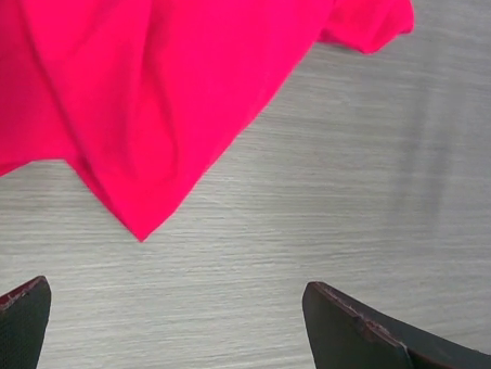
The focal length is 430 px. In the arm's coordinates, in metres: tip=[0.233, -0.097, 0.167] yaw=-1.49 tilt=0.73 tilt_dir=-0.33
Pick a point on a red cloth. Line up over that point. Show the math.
Red cloth: pixel (129, 76)
Spot straight below the gripper: (104, 216)
Gap right in the image ≈ 0.010 m
Gap up in the image ≈ 0.085 m
Image right, in the arm's axes = (cos(yaw), sin(yaw)) = (cos(-1.49), sin(-1.49)) = (0.081, -0.997)
Image up, in the arm's axes = (-sin(yaw), cos(yaw)) = (0.997, 0.081)
Move = gap right × image right + gap up × image up = 0.010 × (0.081, -0.997) + 0.085 × (0.997, 0.081) = (0.086, -0.003) m
Goal = tip + move = (0.233, -0.097) + (0.086, -0.003) = (0.319, -0.100) m
Length of the move = √(0.086² + (-0.003)²) = 0.086 m
Lined up before the move (within 0.02 m)? 0.086 ≥ 0.02, so no
